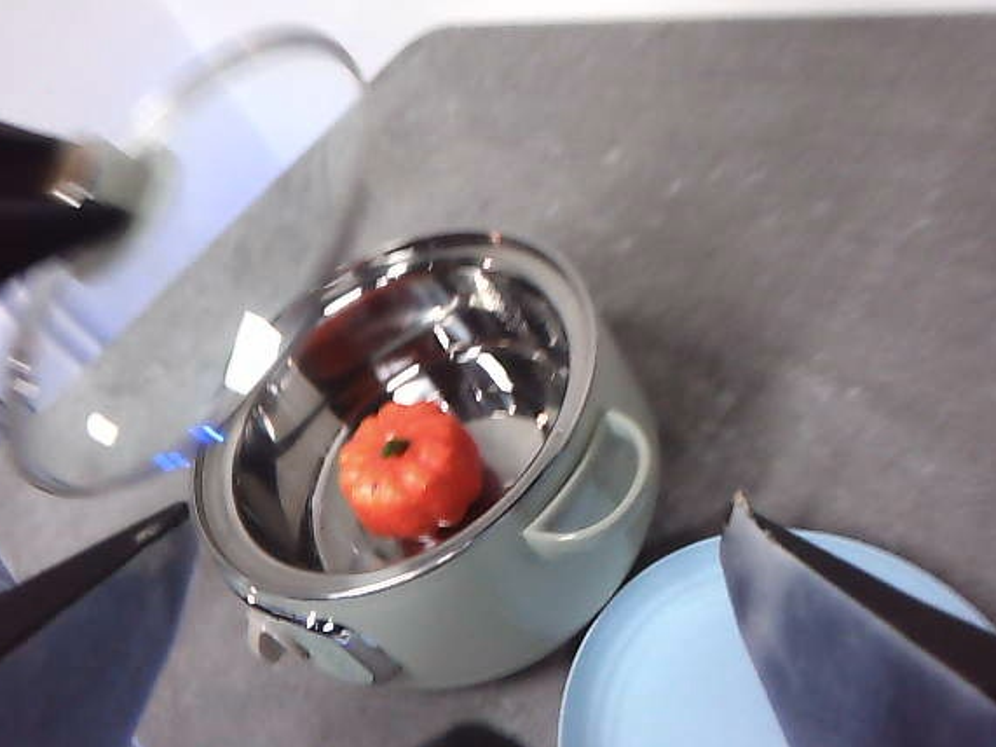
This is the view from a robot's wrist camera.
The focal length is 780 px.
The side of the gripper that the plate at (x=665, y=705) is on is the right.
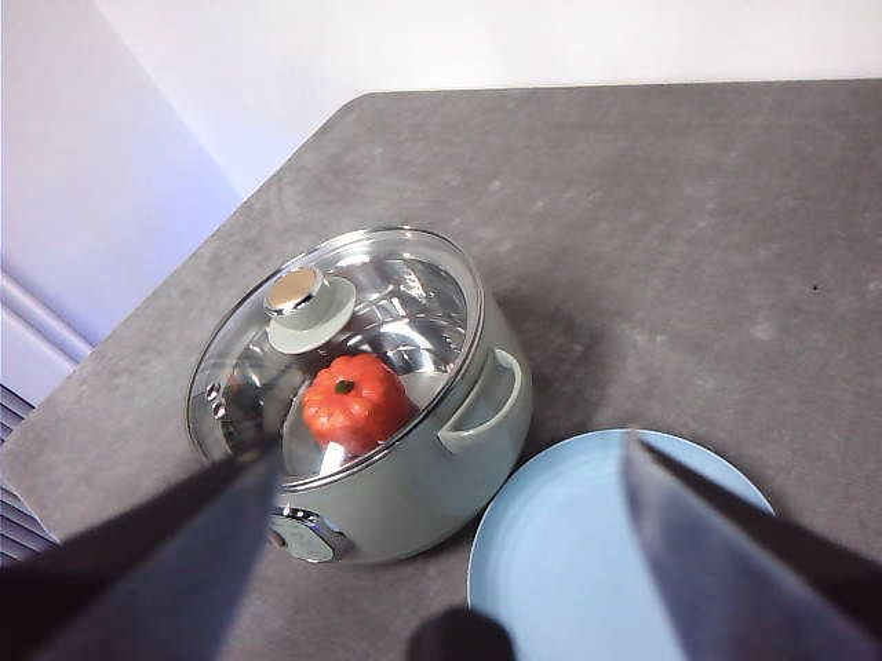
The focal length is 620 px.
The side of the gripper that the orange pumpkin at (x=356, y=405) is on is the left.
